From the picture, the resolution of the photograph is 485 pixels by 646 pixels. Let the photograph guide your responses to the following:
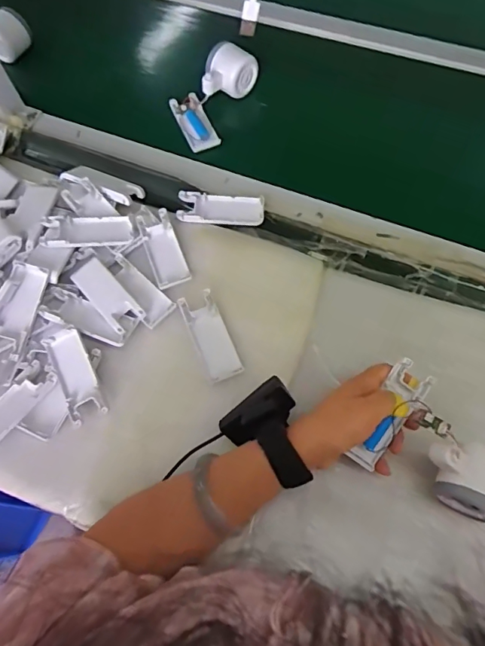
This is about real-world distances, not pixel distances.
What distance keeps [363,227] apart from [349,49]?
30.7 cm

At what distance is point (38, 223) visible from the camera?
547 millimetres

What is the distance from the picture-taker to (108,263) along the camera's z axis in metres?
0.551

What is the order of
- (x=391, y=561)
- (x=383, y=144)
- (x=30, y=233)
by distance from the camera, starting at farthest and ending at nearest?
(x=383, y=144), (x=30, y=233), (x=391, y=561)

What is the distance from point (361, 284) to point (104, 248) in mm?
301

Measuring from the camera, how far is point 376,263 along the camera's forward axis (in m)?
0.550

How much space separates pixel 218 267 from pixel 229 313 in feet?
0.194

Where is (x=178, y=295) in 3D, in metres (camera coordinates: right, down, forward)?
(-0.072, -0.031, 0.524)

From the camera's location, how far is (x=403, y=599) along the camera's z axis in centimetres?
39.7

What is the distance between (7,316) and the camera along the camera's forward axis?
0.502m

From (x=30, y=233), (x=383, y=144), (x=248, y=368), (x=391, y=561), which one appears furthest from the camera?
(x=383, y=144)

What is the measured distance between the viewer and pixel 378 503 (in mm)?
446

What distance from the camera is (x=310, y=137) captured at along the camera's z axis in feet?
2.443

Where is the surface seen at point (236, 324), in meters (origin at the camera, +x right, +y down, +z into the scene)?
(-0.007, 0.001, 0.507)

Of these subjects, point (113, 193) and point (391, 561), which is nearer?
point (391, 561)

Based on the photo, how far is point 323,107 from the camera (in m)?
0.723

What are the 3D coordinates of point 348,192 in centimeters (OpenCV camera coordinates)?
(18.1, -22.3, 80.1)

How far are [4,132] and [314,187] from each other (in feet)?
1.540

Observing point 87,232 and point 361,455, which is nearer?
point 361,455

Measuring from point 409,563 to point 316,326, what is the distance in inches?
9.36

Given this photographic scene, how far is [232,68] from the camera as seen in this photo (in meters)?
0.641

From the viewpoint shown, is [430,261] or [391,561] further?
[430,261]

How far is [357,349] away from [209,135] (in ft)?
1.183
